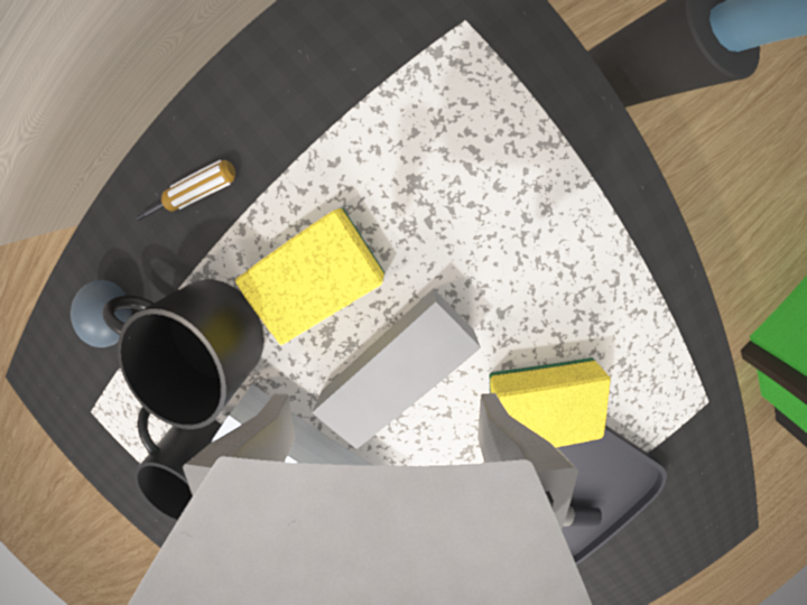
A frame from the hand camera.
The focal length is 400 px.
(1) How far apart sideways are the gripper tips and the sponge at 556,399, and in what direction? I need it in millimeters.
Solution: 120mm to the right
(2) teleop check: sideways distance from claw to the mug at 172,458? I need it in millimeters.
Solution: 175mm to the left
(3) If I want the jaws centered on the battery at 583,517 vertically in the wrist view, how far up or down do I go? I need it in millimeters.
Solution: 201mm down
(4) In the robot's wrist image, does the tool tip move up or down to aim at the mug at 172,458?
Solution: down
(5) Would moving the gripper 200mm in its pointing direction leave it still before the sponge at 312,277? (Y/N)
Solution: N
